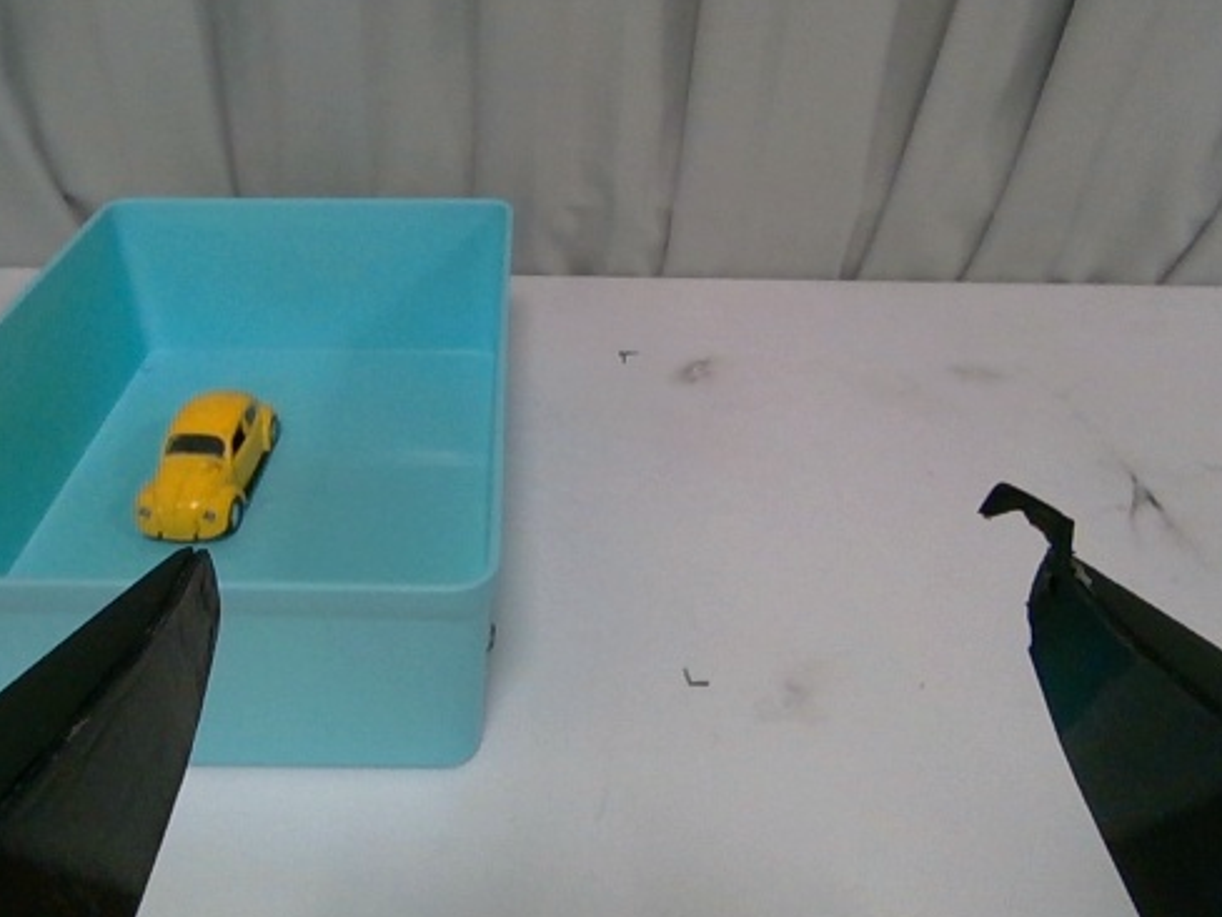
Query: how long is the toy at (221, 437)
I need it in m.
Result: About 0.077 m
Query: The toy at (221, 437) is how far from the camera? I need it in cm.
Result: About 46.8 cm
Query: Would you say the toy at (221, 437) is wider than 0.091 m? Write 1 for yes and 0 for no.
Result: 0
